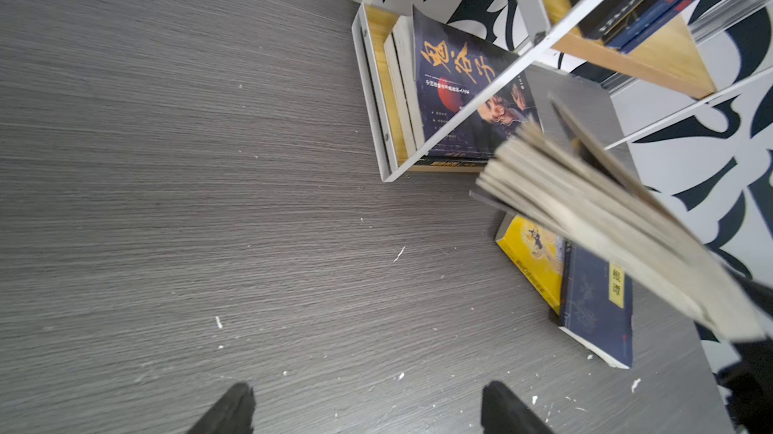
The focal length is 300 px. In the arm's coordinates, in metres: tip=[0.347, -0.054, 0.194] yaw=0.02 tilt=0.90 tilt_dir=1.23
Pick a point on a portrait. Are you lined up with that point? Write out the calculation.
Portrait: at (496, 110)
Going straight down, the gripper lands at: (274, 369)
Gap right in the picture ≈ 0.229 m
Gap up in the picture ≈ 0.273 m
Picture right, in the arm's axes = (cos(yaw), sin(yaw)) = (cos(0.02), sin(0.02)) = (1.000, 0.020)
Picture up, in the arm's axes = (-sin(yaw), cos(yaw)) = (-0.020, 1.000)
Move = gap right × picture right + gap up × picture up = 0.229 × (1.000, 0.020) + 0.273 × (-0.020, 1.000) = (0.224, 0.278) m
Target = tip + move = (0.347, -0.054) + (0.224, 0.278) = (0.571, 0.224) m
Length of the move = √(0.224² + 0.278²) = 0.357 m
Lined up (within 0.02 m)? 0.357 ≥ 0.02, so no
